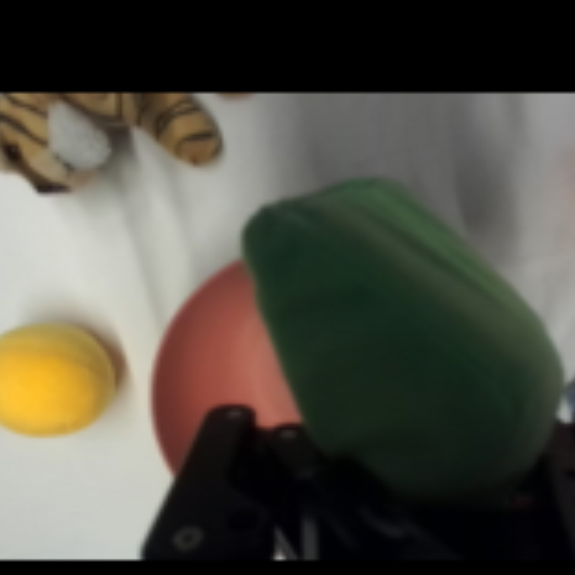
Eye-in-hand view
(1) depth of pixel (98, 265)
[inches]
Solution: 11.4
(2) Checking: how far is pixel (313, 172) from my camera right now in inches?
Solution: 10.3
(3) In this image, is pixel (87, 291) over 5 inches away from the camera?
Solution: yes
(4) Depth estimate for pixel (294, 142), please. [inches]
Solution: 10.3
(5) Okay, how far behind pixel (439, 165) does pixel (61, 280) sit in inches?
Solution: 1.8
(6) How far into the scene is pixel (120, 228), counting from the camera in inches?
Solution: 11.2
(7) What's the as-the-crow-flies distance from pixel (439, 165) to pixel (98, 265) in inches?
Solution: 8.3
